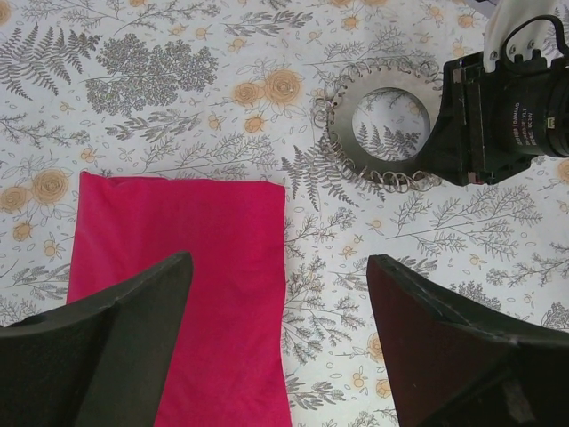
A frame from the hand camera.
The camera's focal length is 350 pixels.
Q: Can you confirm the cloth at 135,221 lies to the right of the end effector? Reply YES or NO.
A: NO
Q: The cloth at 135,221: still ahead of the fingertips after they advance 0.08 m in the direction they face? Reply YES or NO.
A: YES
